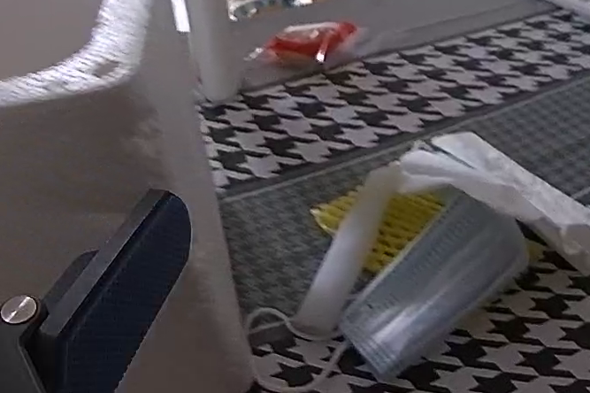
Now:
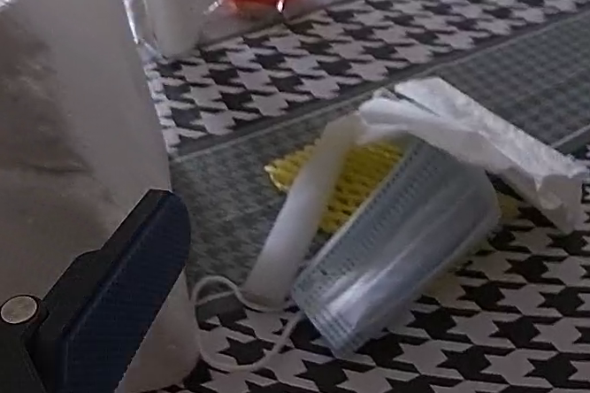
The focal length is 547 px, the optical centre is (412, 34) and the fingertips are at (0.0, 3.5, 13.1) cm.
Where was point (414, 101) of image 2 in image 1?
[450, 154]
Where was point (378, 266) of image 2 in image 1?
[419, 302]
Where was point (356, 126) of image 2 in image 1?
[398, 176]
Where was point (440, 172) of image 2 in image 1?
[476, 220]
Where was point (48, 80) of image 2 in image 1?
[154, 140]
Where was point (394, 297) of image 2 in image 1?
[432, 329]
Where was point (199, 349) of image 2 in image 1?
[253, 372]
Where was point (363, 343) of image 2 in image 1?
[403, 369]
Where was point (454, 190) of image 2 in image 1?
[487, 236]
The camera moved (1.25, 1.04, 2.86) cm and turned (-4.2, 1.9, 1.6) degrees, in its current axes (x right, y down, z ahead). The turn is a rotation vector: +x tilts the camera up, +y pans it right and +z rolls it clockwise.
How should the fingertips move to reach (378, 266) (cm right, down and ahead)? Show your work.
In image 1: (419, 302)
Lens distortion: too large to triangulate
Depth by eye ~ 20.1 cm
Right of the camera ~ -1.4 cm
Down from the camera ~ 9.1 cm
From the fingertips = (right, down, depth) - fingertips = (-1.4, 9.1, 20.1) - (0.0, 3.5, 13.1) = (-1.4, 5.6, 7.0) cm
Would the fingertips close on that exact spot? no
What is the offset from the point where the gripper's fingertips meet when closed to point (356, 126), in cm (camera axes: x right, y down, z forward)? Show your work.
In image 1: (398, 176)
Lens distortion: small
Without the rotation = (398, 176) rotated by (4.2, -1.9, -1.6) degrees = (384, 135)
Shift in x = 384 - 356 = 28 px
Pixels from centre = 384 - 412 = -28 px
Depth = (focal length * move right - pixels from centre * move ahead) / shift = (547 * 1.25 - (-28) * 2.86) / 28 = (683.75 - (-80.08)) / 28 = 763.83 / 28 = 27.3 cm
Right of the camera = (x - centre x) * depth / focal length = (356 - 412) * 27.3 / 547 = -2.8 cm
Down from the camera = (y - centre y) * depth / focal length = (126 - 34) * 27.3 / 547 = 4.6 cm
From the fingertips = (right, down, depth) - fingertips = (-2.8, 4.6, 27.3) - (0.0, 3.5, 13.1) = (-2.8, 1.1, 14.2) cm
Would the fingertips close on that exact spot? no
